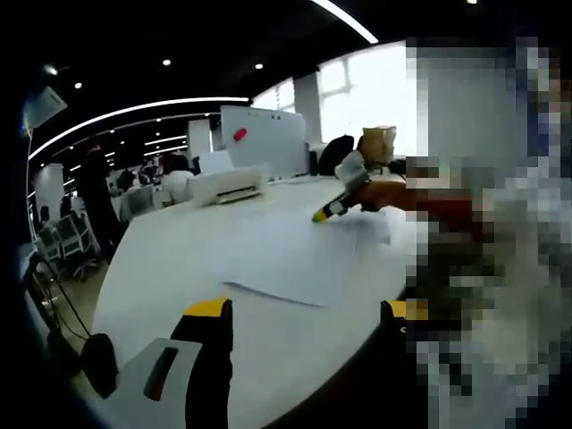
Operator: What depth would a depth sensor at the camera report for the spot at 376,129? A rough figure will do.
Robot: 151 cm.
Operator: Does the spot at 375,181 lie farther from the camera than the spot at 337,274?
Robot: Yes.
Operator: Would you say the spot at 171,309 is behind the spot at 329,126, depth-wise, from the camera's view?
Robot: No.
Operator: Distance, the spot at 337,274 to the spot at 307,260? A rough figure will do.
Robot: 7 cm.
Operator: What's the distance from my viewpoint to the spot at 307,260? A rough figure will do.
Robot: 34 cm.
Operator: Give me the depth of the spot at 441,118. A rough figure will do.
Robot: 162 cm.
